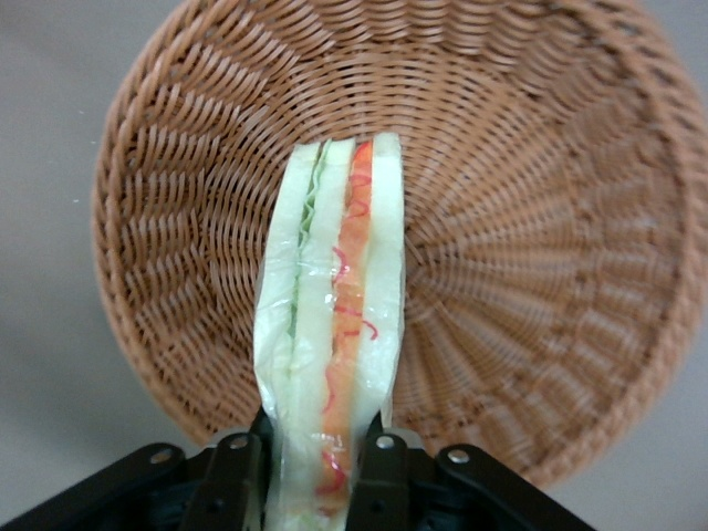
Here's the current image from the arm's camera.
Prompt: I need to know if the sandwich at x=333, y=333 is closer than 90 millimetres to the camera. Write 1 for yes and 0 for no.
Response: 0

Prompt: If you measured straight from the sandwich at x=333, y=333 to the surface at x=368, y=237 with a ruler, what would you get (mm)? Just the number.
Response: 35

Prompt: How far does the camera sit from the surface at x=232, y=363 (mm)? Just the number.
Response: 263

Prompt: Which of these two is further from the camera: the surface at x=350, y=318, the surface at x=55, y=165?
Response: surface at x=55, y=165

